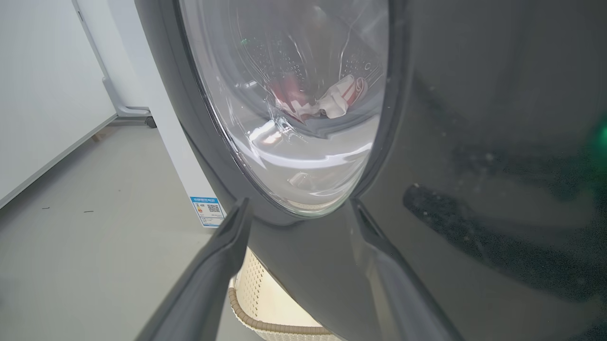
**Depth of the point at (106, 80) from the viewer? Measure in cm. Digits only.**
96.3

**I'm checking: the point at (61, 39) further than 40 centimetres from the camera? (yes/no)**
Yes

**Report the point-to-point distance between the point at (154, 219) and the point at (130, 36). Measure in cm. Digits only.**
40.9

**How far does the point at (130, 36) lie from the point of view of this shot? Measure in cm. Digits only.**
30.6

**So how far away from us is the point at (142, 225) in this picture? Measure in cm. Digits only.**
54.4

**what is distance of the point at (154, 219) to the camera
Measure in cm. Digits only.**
55.9

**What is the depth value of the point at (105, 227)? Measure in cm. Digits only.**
53.0

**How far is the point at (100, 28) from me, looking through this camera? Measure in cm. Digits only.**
84.1

